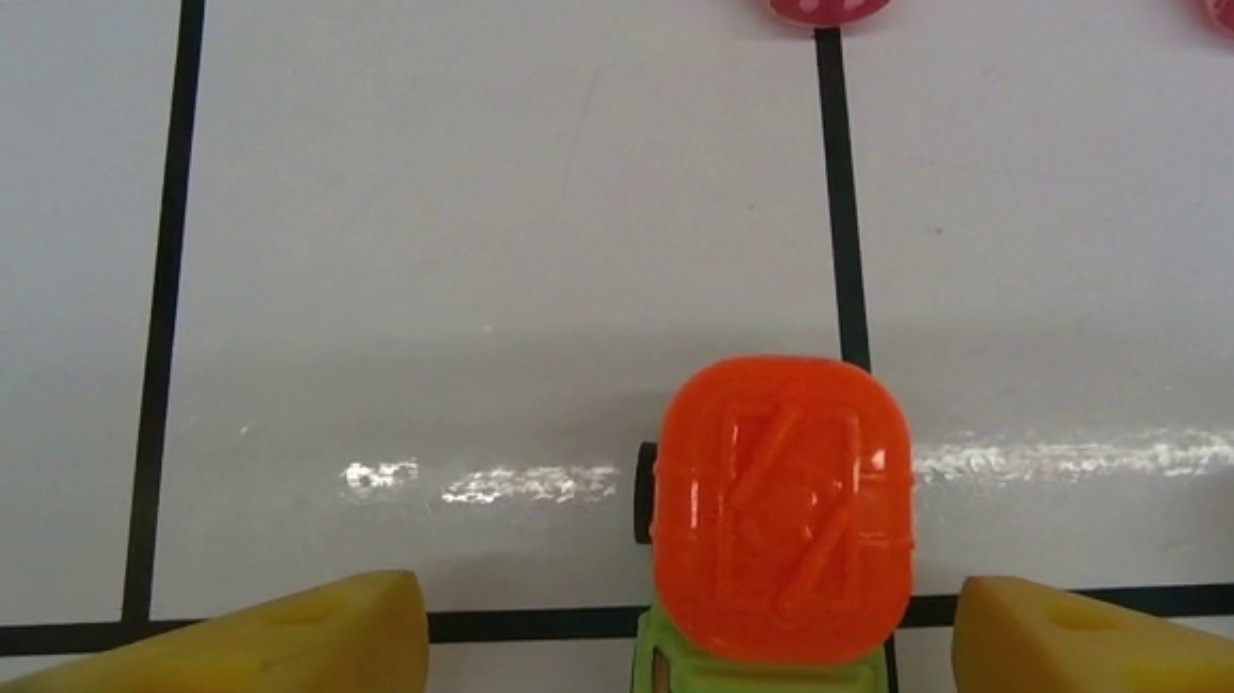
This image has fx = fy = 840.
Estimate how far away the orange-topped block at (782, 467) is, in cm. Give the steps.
Real size ≈ 2.9 cm
Endpoints: (782, 358), (782, 662)
Size in pixels = 662 - 358 = 304 px
Depth = focal length × real size / size in pixels = 840 × 2.9 / 304 = 8.0 cm
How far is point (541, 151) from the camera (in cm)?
12.5
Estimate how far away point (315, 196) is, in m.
0.125
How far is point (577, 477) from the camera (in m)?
0.115
